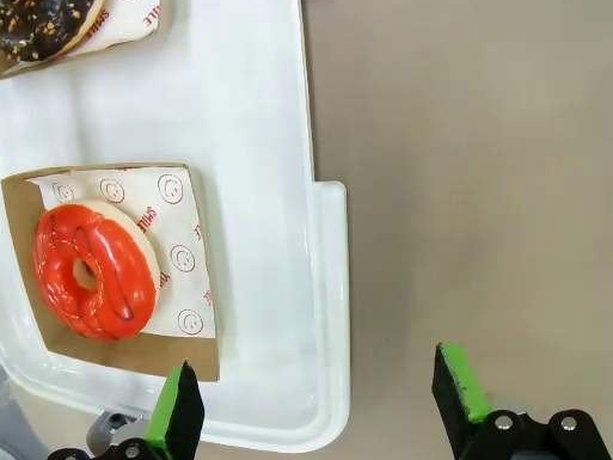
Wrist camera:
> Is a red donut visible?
yes
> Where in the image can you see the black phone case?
no black phone case in this image
